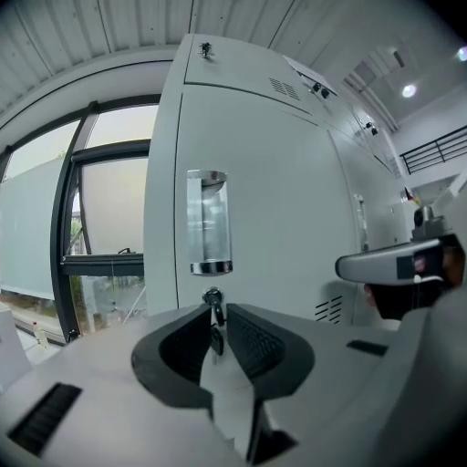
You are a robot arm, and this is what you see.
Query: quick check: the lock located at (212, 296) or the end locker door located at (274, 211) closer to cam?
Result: the lock
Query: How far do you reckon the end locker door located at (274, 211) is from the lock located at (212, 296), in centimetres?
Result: 11.4 cm
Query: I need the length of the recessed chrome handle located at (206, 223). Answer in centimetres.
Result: 10.6 cm
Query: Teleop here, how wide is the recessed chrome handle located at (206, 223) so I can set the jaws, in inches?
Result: 1.6 in
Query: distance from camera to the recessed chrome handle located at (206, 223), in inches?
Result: 5.3 in
